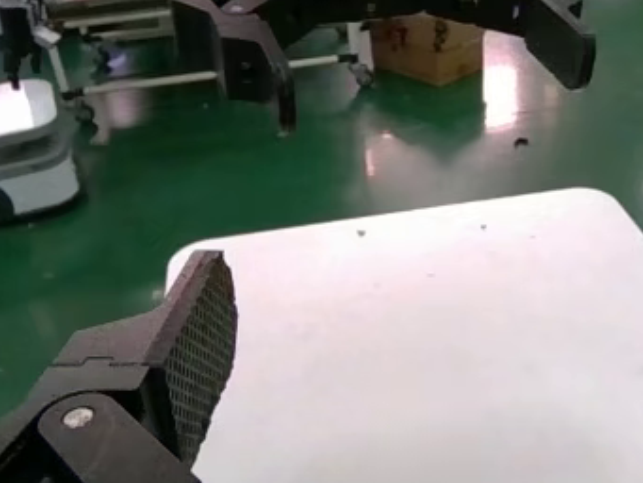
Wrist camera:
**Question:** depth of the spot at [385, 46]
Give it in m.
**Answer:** Roughly 3.269 m.

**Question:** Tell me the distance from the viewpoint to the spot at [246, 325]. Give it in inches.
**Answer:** 35.9 in, roughly.

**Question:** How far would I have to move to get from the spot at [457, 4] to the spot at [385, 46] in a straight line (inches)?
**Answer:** approx 118.1 in

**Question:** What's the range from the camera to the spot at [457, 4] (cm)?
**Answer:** Approximately 35.3 cm.

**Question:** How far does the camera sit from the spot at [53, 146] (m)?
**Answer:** Looks like 2.543 m.

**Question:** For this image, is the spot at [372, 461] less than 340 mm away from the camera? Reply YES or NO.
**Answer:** NO

